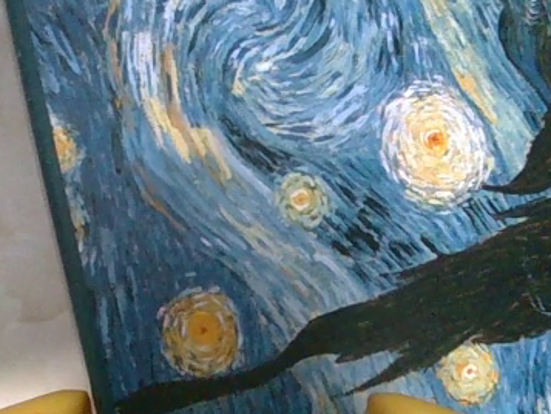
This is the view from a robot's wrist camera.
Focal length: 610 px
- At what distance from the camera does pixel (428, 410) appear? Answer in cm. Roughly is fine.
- 9 centimetres
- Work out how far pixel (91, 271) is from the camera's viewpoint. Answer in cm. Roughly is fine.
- 9 centimetres
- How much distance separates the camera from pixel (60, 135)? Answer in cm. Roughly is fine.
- 9 centimetres
